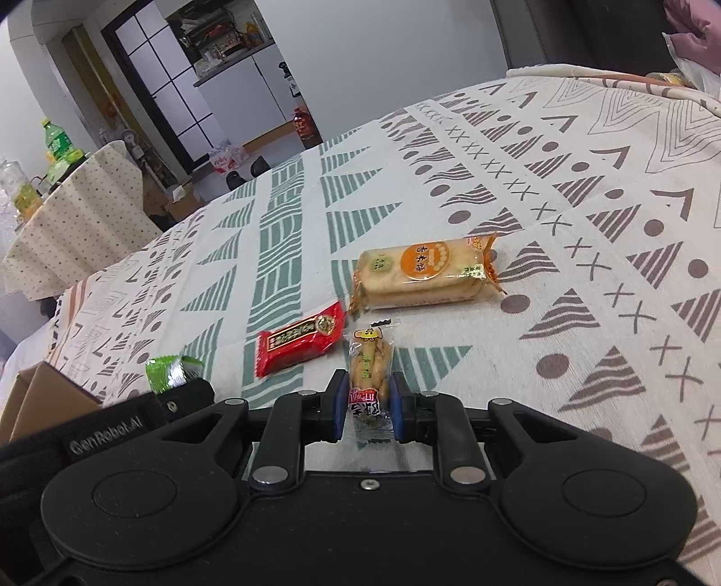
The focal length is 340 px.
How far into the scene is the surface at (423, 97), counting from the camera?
That's 1277 mm.
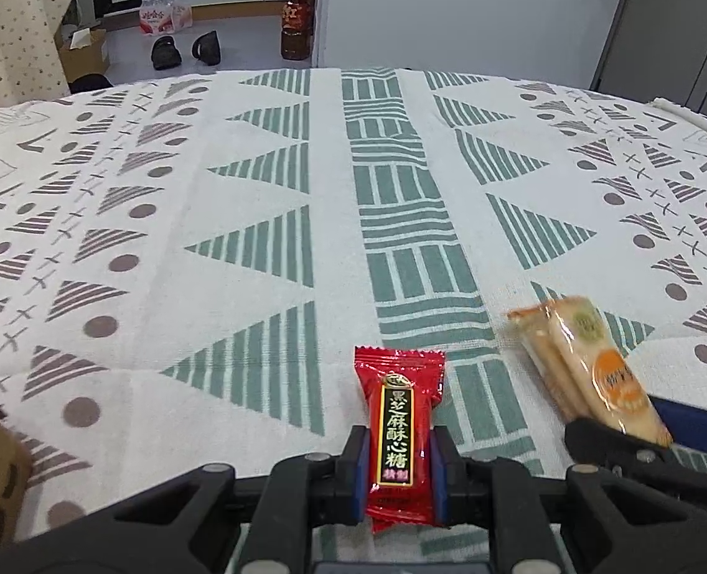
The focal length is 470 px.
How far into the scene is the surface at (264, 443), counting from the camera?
That's 170 mm.
